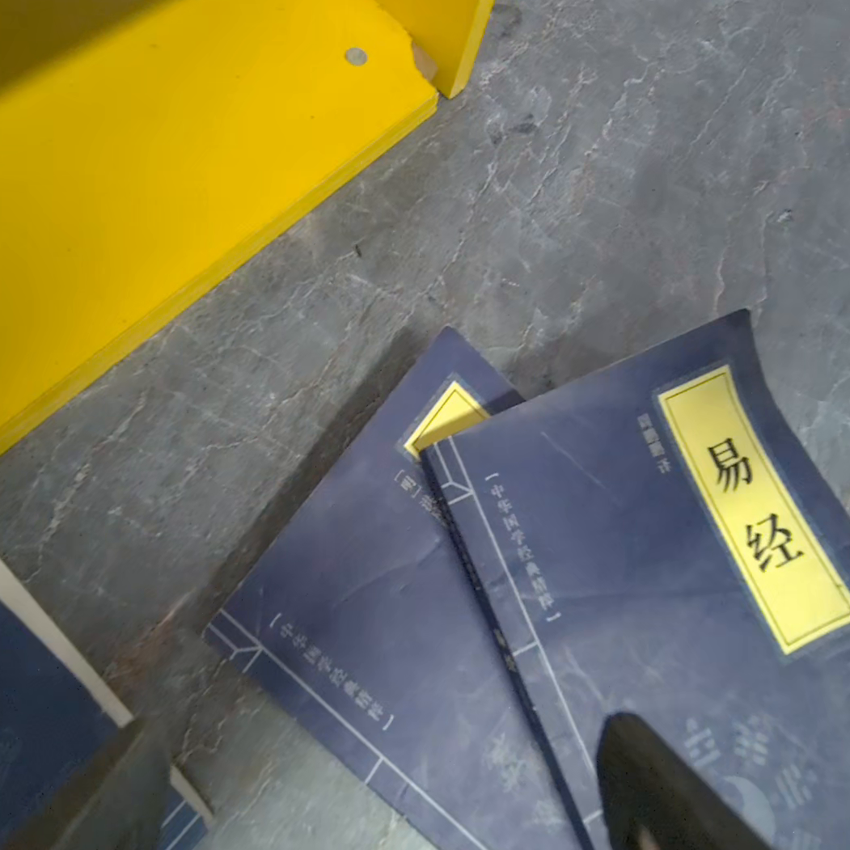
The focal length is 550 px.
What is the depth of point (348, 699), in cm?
17.6
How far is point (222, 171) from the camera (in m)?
0.223
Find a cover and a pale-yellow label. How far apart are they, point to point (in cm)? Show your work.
Cover: at (690, 595), depth ≈ 17.8 cm
Pale-yellow label: at (797, 588), depth ≈ 18.0 cm
Difference across the image ≈ 3.7 cm
Depth difference = 18.0 − 17.8 = 0.2 cm
Straight-line distance = √(difference across the image² + depth difference²) = √(3.7² + 0.2²) = 3.7 cm
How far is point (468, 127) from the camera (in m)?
0.261
